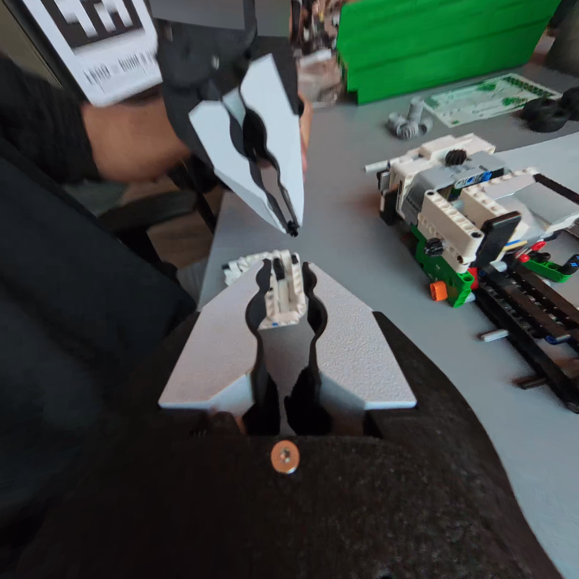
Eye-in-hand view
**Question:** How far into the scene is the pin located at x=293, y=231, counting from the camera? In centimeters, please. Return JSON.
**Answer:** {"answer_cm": 16.1}

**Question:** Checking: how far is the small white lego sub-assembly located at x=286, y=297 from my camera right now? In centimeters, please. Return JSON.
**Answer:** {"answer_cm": 21.3}

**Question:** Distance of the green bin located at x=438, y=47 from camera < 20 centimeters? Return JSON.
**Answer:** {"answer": false}

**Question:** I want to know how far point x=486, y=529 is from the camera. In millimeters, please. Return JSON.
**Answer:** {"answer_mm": 41}

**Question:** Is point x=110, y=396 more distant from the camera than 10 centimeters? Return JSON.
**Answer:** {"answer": true}

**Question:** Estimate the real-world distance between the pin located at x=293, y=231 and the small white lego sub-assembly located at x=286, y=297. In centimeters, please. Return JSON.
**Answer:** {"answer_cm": 6.9}

